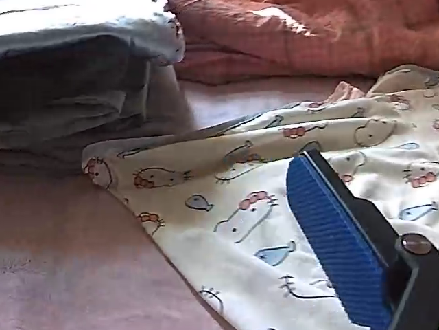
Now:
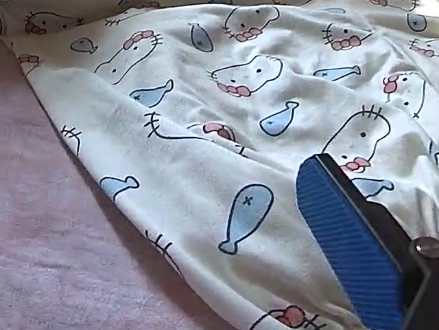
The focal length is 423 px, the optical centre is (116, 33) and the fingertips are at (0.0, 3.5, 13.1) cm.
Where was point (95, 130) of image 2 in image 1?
[232, 291]
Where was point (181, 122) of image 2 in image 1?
[306, 278]
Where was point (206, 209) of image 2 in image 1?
out of view
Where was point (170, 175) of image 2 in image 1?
[308, 327]
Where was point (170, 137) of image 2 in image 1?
[305, 296]
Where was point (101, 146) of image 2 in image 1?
[242, 305]
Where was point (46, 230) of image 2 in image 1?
out of view
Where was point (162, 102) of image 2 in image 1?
[286, 261]
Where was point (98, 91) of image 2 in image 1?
[230, 255]
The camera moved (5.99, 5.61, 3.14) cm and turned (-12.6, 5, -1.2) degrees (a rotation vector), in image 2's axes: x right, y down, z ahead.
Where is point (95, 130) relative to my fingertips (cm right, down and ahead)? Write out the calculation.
Same point in image 1: (232, 291)
Lens distortion: too large to triangulate
Depth ≈ 22.3 cm
Right of the camera ≈ -1.1 cm
Down from the camera ≈ 5.3 cm
From the fingertips = (right, down, depth) - fingertips = (-1.1, 5.3, 22.3) - (0.0, 3.5, 13.1) = (-1.1, 1.8, 9.2) cm
Between the fingers? no
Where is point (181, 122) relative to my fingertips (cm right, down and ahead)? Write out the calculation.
Same point in image 1: (306, 278)
Lens distortion: too large to triangulate
Depth ≈ 20.7 cm
Right of the camera ≈ 3.3 cm
Down from the camera ≈ 4.5 cm
From the fingertips = (right, down, depth) - fingertips = (3.3, 4.5, 20.7) - (0.0, 3.5, 13.1) = (3.3, 1.0, 7.6) cm
Between the fingers? no
